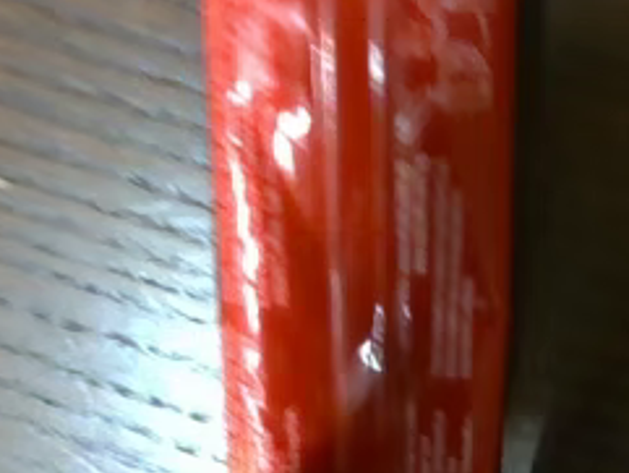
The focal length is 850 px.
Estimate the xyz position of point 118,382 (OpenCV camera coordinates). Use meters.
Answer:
(-0.023, 0.018, 0.102)

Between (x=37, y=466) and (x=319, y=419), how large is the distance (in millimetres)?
42

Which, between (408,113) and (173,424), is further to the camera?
(173,424)

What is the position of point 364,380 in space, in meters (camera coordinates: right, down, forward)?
(0.005, 0.015, 0.085)

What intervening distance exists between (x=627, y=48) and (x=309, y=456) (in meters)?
0.052

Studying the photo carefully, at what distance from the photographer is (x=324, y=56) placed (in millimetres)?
78

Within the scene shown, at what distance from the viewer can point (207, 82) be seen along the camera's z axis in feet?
0.299

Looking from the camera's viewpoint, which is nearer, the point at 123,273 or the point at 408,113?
the point at 408,113

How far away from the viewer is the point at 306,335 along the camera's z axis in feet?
0.279

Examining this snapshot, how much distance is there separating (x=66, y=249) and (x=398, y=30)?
0.047 meters

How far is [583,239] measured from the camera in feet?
0.282

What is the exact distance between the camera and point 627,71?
8.1cm

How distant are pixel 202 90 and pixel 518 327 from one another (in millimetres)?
42

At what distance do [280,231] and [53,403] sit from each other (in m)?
0.042

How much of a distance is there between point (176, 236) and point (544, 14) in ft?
0.149

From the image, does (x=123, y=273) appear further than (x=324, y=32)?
Yes

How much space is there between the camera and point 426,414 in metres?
0.085

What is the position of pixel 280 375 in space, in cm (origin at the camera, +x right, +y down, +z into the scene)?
(-0.3, 1.4, 8.7)

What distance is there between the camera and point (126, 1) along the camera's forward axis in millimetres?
91

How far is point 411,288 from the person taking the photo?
0.082 meters

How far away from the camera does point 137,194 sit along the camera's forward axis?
0.314 ft
